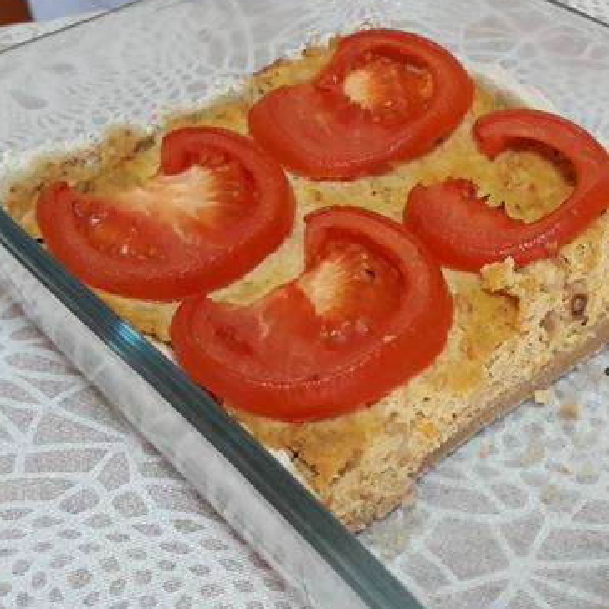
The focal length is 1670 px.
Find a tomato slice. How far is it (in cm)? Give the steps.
Location: (323, 323)
Edge pixels: (193, 377), (440, 273)
Size in pixels = √((440 − 193)² + (377 − 273)²) = 268 px
Real size ≈ 6.2 cm
Distance = focal length × real size ÷ size in pixels = 1670 × 6.2 ÷ 268 = 38.6 cm
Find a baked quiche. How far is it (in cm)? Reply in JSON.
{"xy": [363, 251], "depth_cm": 41.0}
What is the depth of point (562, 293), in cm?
41.5
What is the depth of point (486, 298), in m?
0.410
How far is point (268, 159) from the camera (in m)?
0.437
